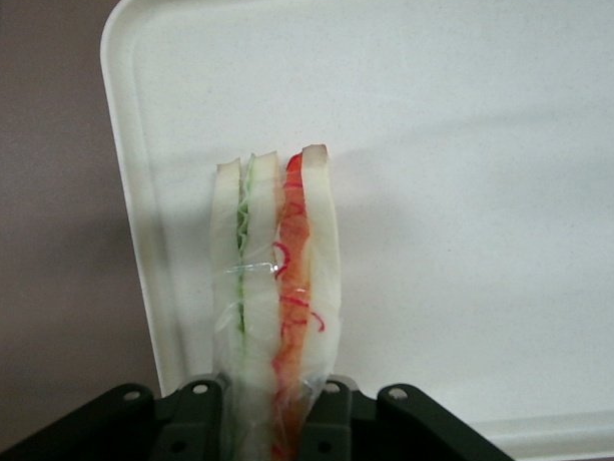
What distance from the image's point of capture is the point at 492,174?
20.2 cm

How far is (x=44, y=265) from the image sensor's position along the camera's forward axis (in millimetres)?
215

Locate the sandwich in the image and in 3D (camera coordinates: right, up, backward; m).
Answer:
(274, 299), at (-0.011, -0.024, -0.135)

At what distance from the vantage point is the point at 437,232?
207 millimetres

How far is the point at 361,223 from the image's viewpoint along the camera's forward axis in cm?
20.7

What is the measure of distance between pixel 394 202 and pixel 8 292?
221 mm

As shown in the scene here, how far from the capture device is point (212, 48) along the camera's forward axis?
7.62 inches

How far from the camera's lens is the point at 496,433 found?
22.3cm

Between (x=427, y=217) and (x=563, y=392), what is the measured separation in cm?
12.9

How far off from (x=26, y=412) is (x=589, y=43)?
367 millimetres

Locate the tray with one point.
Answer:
(463, 138)

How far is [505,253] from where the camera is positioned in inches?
8.18

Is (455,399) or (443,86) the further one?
(455,399)

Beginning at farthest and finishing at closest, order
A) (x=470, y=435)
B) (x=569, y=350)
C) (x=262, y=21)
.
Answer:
(x=569, y=350)
(x=262, y=21)
(x=470, y=435)

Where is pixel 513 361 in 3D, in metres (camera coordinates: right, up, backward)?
(0.116, -0.073, -0.217)

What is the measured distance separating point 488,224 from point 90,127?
216 mm

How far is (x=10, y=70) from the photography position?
20.0 cm

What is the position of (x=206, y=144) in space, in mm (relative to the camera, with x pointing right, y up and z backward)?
(-52, 44, -201)

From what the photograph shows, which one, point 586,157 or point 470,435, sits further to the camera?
point 586,157
